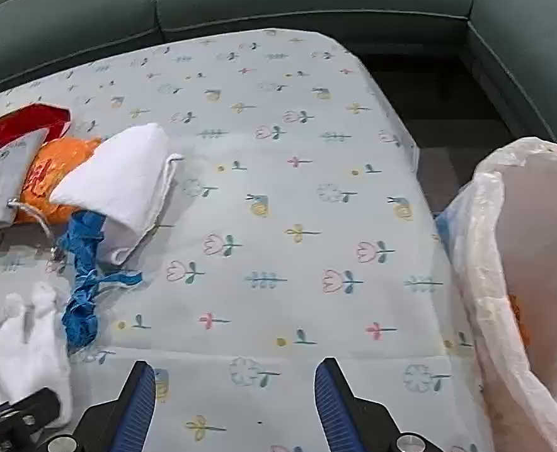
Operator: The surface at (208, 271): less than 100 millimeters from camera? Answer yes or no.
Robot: No.
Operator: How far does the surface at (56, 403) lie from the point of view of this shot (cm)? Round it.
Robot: 17 centimeters.
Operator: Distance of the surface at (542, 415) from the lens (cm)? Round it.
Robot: 15 centimeters.
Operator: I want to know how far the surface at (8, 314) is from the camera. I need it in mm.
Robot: 208 millimeters.
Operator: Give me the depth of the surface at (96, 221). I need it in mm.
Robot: 229 millimeters.
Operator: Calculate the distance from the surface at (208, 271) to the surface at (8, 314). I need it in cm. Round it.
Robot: 14 centimeters.
